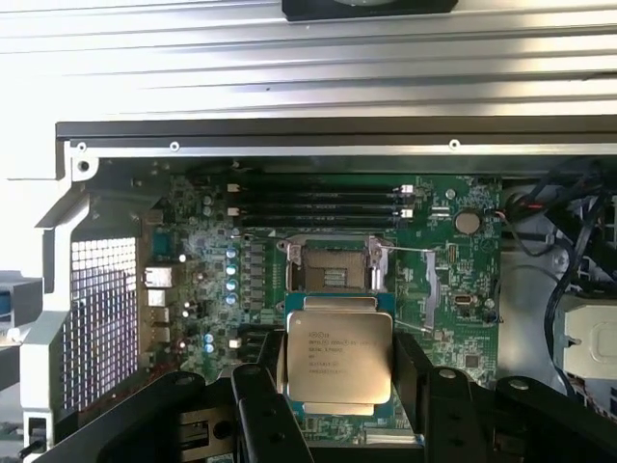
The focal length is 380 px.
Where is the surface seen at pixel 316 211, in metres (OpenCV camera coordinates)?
(0.008, -0.021, 0.336)

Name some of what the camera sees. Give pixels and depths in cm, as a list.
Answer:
- cpu [335,350]: 13.7 cm

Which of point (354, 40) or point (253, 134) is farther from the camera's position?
point (354, 40)

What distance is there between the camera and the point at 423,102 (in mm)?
338

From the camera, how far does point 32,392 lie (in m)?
0.20

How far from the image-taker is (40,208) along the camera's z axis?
203mm

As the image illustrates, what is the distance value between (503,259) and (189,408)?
0.32 meters

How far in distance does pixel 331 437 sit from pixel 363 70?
1.100ft

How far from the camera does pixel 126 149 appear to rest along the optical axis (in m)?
0.20

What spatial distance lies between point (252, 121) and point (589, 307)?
0.24 metres

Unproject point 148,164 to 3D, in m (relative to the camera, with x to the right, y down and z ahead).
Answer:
(-0.103, -0.047, 0.246)

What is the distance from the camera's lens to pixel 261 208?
33.7 centimetres

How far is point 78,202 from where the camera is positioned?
21.3 cm

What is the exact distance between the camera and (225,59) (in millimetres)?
356

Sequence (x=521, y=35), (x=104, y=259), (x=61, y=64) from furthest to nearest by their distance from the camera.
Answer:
(x=61, y=64) > (x=521, y=35) > (x=104, y=259)

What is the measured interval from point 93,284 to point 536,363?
1.203ft

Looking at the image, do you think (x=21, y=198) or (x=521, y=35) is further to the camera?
(x=521, y=35)

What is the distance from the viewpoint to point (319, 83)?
0.35 metres
